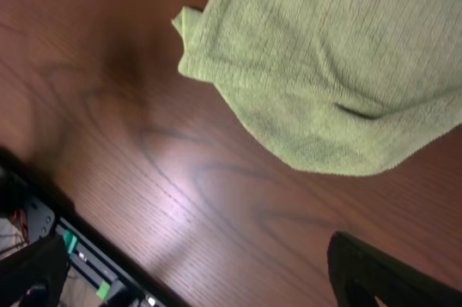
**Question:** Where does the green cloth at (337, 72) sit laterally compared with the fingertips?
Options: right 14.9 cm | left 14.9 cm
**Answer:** right 14.9 cm

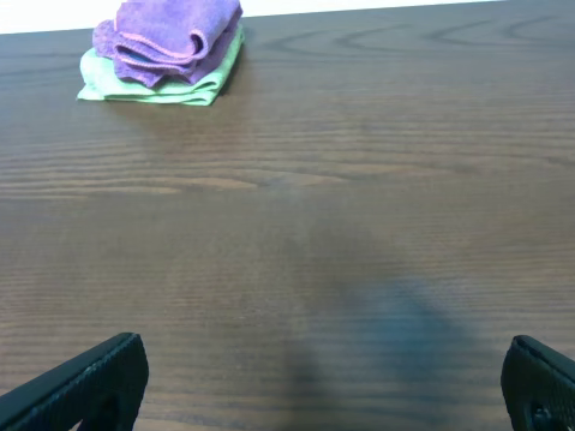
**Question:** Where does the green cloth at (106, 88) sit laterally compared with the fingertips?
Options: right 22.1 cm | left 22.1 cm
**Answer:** left 22.1 cm

